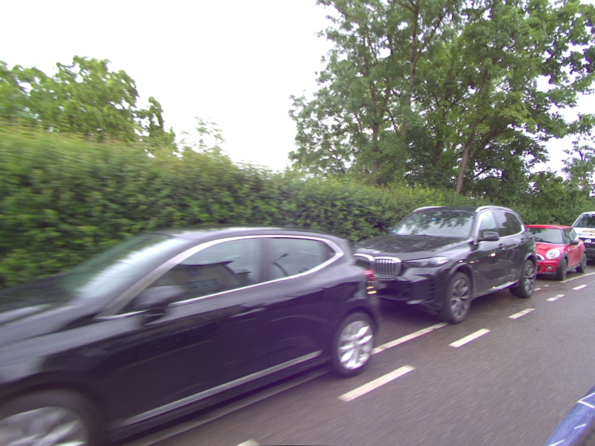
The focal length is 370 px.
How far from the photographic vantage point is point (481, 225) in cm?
626

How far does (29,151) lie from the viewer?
498 cm

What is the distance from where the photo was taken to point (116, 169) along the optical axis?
19.8 ft

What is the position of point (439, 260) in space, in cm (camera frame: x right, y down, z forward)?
(203, 51, 531)

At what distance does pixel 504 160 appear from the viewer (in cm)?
1728

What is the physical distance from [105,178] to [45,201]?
3.12 ft

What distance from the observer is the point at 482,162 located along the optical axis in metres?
17.4

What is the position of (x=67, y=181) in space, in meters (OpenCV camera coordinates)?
(-3.39, -0.59, 5.38)

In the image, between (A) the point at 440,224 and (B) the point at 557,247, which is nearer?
(A) the point at 440,224

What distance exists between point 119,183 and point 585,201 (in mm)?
22972

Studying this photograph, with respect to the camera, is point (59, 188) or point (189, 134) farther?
point (189, 134)

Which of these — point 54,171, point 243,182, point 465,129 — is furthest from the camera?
point 465,129

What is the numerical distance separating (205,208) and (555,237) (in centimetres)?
964

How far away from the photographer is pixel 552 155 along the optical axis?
17.2 meters

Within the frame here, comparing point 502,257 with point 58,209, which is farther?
point 502,257

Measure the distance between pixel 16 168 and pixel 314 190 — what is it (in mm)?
5825

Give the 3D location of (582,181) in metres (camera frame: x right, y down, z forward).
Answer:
(16.41, -2.32, 21.44)

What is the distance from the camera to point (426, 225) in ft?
26.0

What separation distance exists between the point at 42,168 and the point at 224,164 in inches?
125

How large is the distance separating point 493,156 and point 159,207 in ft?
51.5

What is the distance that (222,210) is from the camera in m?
7.19

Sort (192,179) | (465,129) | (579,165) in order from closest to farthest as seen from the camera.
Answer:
(192,179), (465,129), (579,165)

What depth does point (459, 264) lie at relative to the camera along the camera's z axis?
530 centimetres
